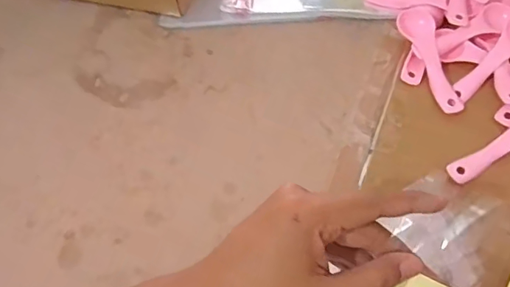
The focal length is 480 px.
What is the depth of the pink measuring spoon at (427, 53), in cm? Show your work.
Edge pixels: (411, 8), (447, 114)
Actual span across the view ~ 10.4 cm
Span in the image = sqrt((447 - 411)**2 + (114 - 8)**2) = 112 px
Distance from the camera = focal length * actual span / span in the image = 480 * 10.4 / 112 = 44.6 cm
